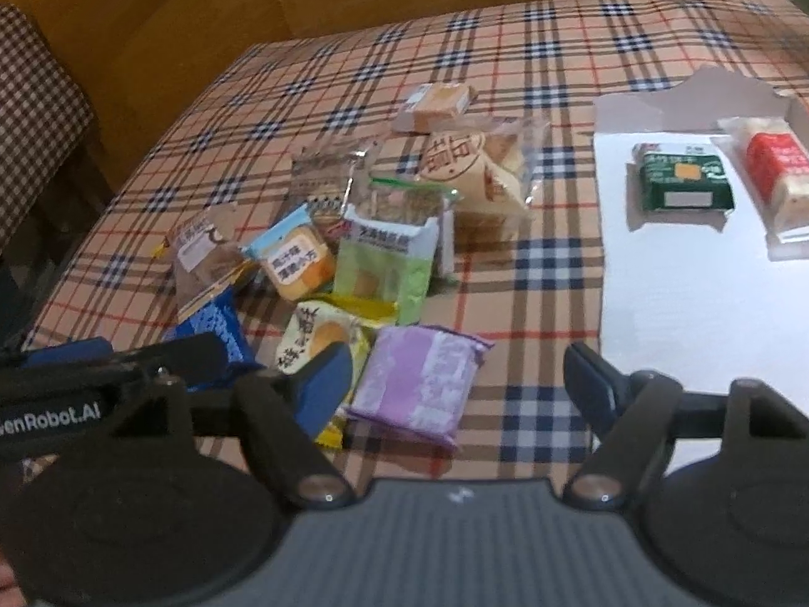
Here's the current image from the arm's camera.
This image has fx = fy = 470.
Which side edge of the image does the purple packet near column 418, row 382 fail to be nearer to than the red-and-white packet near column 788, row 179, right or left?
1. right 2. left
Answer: 1
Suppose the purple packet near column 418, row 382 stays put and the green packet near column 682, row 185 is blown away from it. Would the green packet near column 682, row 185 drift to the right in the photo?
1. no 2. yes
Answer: 2
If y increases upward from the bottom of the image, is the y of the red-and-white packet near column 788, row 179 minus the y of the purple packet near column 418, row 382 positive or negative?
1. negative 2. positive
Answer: 2
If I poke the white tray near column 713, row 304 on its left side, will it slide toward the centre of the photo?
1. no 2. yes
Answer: 1
